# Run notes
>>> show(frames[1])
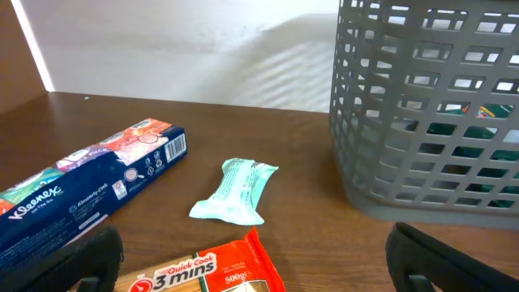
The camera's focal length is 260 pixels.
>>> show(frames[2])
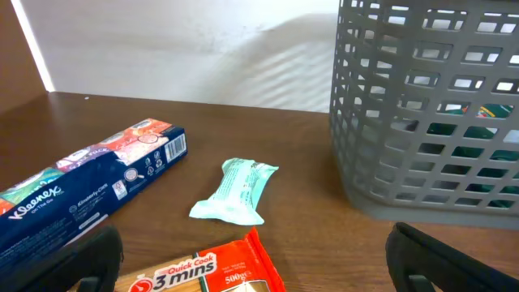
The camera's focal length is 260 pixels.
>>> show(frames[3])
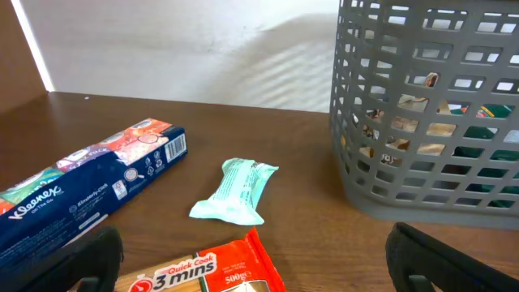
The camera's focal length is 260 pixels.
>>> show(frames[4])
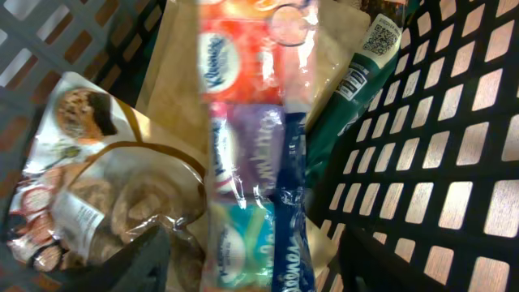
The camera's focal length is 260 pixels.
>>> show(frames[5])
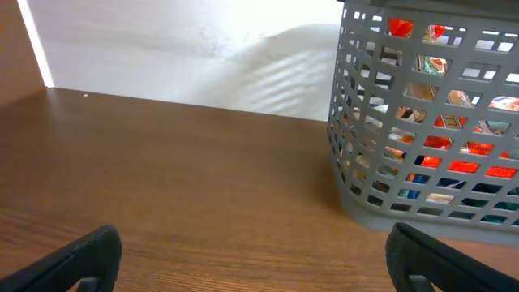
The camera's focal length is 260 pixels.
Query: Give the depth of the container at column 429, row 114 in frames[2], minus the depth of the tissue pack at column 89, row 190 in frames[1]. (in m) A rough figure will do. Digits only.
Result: -0.06
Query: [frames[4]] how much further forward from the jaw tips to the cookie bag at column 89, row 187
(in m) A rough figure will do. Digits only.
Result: 0.09
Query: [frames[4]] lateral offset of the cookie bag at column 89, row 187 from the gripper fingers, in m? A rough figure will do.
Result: left: 0.12
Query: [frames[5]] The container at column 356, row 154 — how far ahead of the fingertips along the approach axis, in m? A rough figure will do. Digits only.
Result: 0.20
